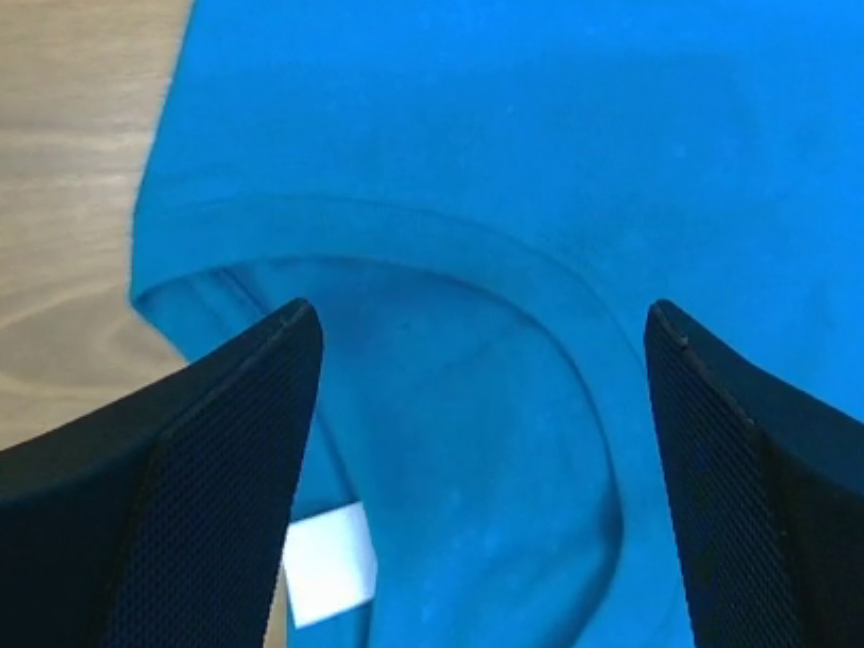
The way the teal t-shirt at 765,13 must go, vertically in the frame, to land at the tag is down.
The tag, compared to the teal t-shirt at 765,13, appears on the left side in the image.
